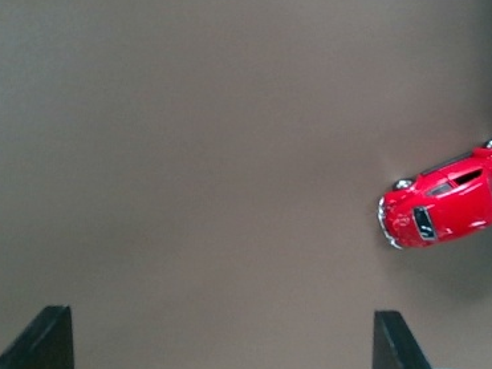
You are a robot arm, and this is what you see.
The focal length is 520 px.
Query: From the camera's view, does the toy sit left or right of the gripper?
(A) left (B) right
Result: (B) right
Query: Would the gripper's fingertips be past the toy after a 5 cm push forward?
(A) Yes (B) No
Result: (B) No
